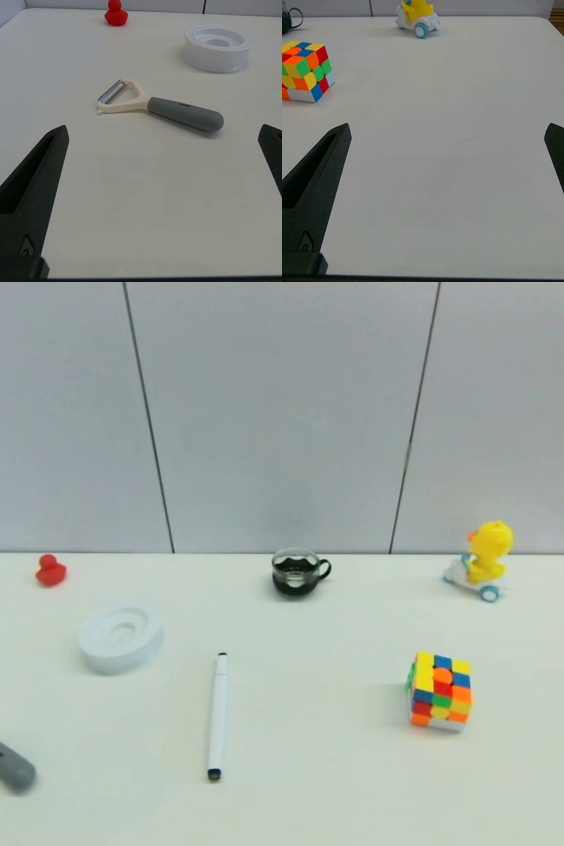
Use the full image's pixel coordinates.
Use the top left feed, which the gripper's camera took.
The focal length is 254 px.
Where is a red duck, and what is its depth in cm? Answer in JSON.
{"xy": [116, 15], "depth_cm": 49.0}
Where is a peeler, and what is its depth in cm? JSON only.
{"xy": [185, 113], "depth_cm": 27.2}
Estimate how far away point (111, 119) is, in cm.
28.8
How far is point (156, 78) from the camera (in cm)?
35.9
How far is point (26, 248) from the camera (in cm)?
7.5
